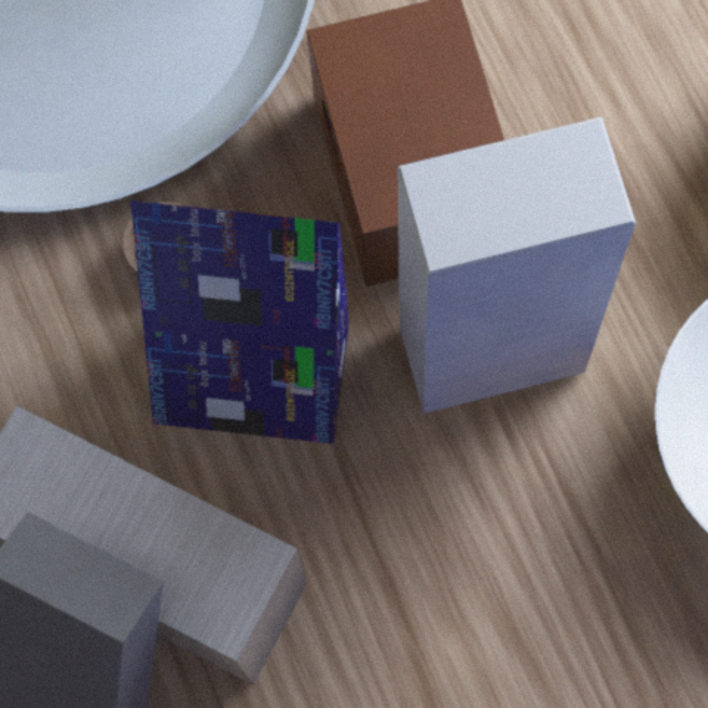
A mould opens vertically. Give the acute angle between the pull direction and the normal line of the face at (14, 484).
0°
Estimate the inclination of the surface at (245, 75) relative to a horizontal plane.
25°
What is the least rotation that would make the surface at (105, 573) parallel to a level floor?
22°
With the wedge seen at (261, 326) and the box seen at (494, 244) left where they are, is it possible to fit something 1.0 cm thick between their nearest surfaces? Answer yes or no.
yes
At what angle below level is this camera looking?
73°
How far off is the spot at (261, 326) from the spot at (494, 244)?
13.5 cm
